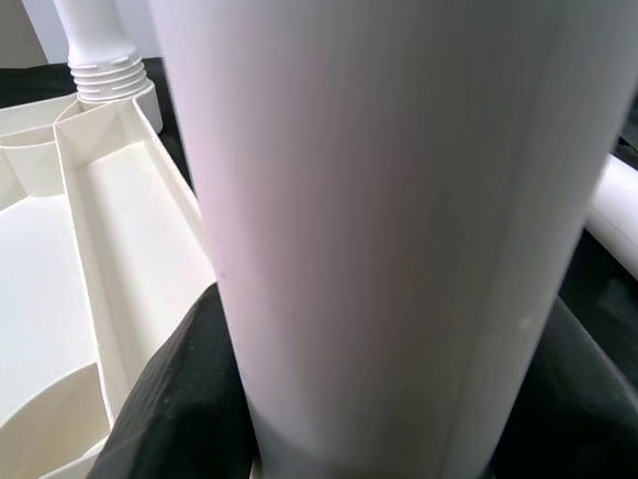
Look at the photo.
(1) Can you tell how much farther the camera is from the point at 75,126 than from the point at 38,304, in cm?
Solution: 9.7 centimeters
(2) Can you tell how much farther the camera is from the point at 127,120 than from the point at 21,313, in cm?
Solution: 12.0 centimeters
(3) Can you tell how much farther the camera is from the point at 36,186 than from the point at 33,377, in cm?
Solution: 12.9 centimeters
(4) Taking 40 centimeters as the threshold, is the point at 94,182 beyond it from the camera?
Solution: No
(5) From the point at 127,120, how far is the point at 94,182, in cm?
Solution: 6.1 centimeters
